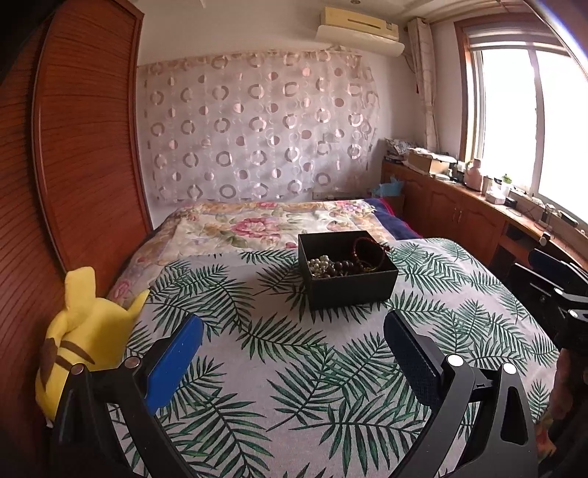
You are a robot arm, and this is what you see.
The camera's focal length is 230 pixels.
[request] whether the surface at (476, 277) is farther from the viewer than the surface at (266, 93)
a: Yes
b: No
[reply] b
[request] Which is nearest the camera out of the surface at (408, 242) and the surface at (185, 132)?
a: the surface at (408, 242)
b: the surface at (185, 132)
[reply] a
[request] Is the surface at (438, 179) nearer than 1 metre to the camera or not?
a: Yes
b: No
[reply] b
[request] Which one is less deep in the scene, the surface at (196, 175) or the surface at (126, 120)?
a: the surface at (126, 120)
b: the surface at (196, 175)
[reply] a
